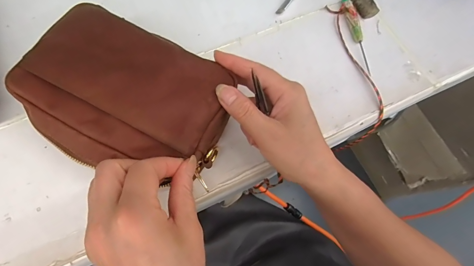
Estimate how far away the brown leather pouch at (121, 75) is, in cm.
26.0
